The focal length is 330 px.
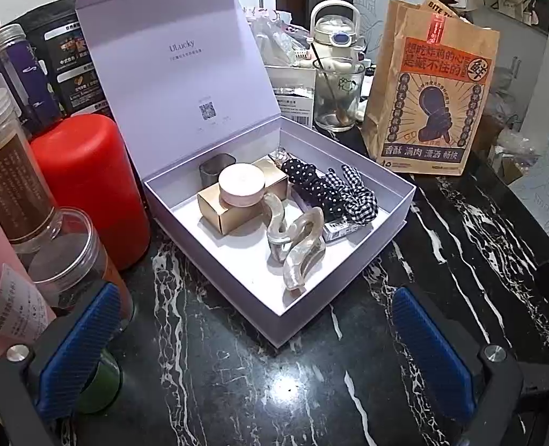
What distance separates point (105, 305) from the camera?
0.101 m

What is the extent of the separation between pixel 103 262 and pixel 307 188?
233 millimetres

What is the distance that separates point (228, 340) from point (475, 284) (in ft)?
0.898

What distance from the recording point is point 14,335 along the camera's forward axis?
0.448 feet

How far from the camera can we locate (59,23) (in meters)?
0.257

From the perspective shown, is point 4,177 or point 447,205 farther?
point 447,205

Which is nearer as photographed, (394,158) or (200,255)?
(200,255)

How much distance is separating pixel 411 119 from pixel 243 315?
317mm

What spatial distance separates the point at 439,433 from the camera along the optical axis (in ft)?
0.708

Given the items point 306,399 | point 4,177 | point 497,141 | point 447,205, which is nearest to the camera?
point 4,177

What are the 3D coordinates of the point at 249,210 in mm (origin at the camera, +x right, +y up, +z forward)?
(-28, 14, 371)

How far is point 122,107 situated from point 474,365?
0.369 metres

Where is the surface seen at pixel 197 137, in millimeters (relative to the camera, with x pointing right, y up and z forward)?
(-93, 102, 380)

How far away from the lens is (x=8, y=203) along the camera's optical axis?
0.574 ft

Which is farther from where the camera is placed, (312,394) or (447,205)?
(447,205)

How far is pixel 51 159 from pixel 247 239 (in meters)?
0.219

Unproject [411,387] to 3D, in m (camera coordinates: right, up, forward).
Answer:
(0.123, -0.149, 0.251)

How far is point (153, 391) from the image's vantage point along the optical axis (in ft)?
0.808

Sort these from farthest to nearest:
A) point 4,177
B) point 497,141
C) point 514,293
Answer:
point 497,141, point 514,293, point 4,177

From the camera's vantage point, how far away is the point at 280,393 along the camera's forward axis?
0.253 meters

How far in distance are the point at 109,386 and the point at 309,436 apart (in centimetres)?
16.7

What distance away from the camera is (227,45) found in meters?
0.382

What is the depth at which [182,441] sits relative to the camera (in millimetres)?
218
